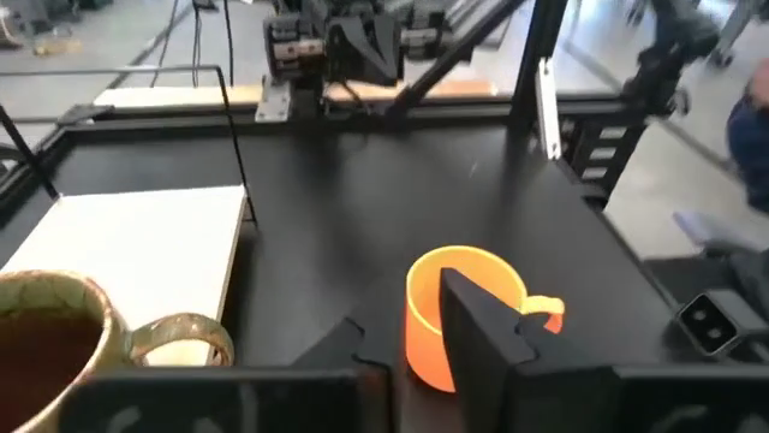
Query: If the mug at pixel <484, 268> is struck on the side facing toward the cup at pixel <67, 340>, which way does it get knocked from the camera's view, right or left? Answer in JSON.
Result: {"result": "right"}
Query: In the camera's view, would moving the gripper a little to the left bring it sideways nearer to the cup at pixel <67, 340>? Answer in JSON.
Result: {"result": "yes"}
